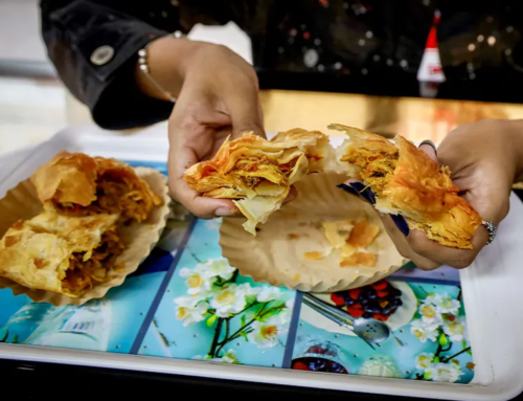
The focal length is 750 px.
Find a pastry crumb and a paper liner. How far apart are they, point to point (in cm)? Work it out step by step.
Pastry crumb: pixel (359, 260), depth ≈ 59.3 cm
Paper liner: pixel (301, 221), depth ≈ 63.1 cm
Difference in the image plane ≈ 5.2 cm
Depth difference = 63.1 - 59.3 = 3.8 cm
Straight-line distance = sqrt(difference in the image plane^2 + depth difference^2) = sqrt(5.2^2 + 3.8^2) = 6.4 cm
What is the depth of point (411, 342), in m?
0.540
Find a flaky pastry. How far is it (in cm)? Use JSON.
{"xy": [409, 185], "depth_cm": 49.2}
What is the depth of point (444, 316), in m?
0.560
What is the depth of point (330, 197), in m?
0.641
